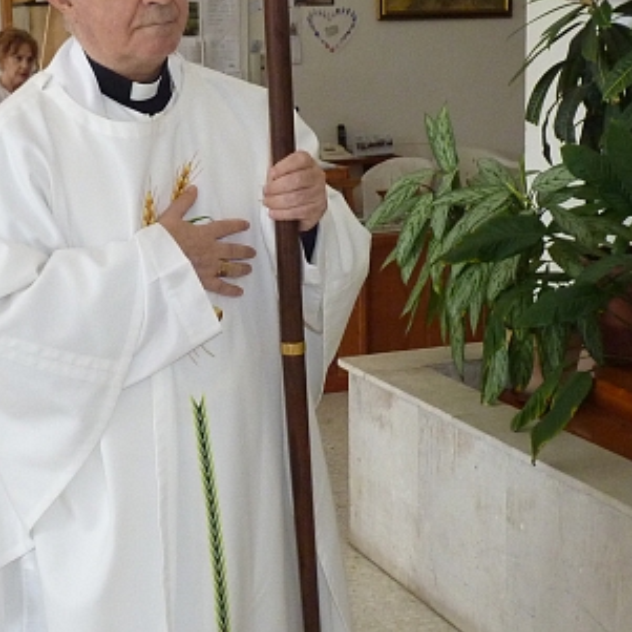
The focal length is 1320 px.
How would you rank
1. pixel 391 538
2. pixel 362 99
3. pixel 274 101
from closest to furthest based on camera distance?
pixel 274 101 → pixel 391 538 → pixel 362 99

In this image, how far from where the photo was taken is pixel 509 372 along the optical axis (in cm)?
282

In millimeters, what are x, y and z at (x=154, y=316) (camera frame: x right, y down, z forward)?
(-205, 0, 1663)

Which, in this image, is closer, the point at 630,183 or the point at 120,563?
the point at 120,563

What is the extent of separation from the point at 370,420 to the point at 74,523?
1.57m

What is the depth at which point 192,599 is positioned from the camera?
177 centimetres

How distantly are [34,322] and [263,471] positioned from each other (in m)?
0.40

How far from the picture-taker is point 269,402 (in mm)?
1854

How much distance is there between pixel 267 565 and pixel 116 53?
2.38ft

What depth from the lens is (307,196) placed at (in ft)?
5.38

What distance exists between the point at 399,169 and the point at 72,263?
11.5 ft

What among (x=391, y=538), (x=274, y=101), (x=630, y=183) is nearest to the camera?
(x=274, y=101)

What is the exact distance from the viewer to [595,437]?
9.02 feet

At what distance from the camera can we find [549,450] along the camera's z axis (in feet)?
8.76

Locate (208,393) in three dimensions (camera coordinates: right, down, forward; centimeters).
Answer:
(-14, 10, 177)

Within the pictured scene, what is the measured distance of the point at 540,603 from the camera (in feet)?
8.71

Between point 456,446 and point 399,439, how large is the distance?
0.82ft

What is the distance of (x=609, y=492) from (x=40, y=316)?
1.25m

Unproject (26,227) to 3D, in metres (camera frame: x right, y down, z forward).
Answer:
(-0.38, -0.11, 1.69)

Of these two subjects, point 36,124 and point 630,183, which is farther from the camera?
point 630,183

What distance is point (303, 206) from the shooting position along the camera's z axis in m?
1.63

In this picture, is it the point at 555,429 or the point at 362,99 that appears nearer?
the point at 555,429

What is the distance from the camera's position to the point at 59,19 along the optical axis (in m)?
1.97
